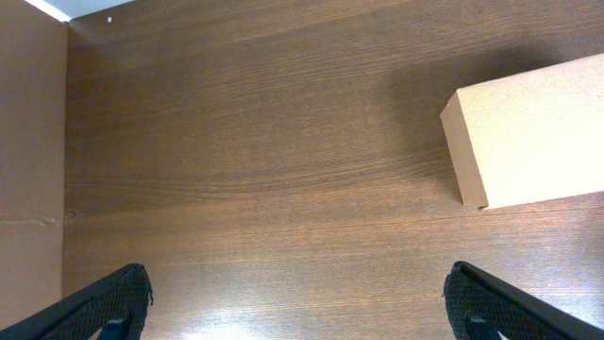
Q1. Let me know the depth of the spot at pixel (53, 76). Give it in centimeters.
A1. 59.9 cm.

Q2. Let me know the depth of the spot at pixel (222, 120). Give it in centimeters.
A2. 52.6 cm.

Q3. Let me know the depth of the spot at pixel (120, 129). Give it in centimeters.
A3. 57.4 cm.

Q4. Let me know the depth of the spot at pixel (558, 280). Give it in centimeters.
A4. 38.5 cm.

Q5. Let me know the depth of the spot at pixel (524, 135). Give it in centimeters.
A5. 31.7 cm.

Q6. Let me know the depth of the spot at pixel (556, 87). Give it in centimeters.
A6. 31.8 cm.

